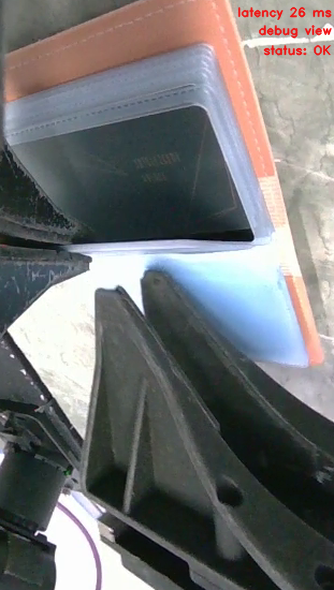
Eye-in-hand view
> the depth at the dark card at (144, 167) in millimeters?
Depth: 139 millimeters.
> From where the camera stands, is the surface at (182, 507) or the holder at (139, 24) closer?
The nearer one is the holder at (139, 24).
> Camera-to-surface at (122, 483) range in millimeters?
Its depth is about 181 millimeters.
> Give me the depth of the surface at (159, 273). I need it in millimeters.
That's 175 millimeters.
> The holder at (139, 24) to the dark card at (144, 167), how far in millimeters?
About 39 millimeters.
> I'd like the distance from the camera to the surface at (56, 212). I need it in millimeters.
About 107 millimeters.
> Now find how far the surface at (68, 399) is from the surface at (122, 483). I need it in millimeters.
I get 173 millimeters.
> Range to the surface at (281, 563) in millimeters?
Depth: 131 millimeters.
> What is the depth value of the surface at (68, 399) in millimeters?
About 345 millimeters from the camera.
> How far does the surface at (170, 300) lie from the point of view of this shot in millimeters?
About 176 millimeters from the camera.
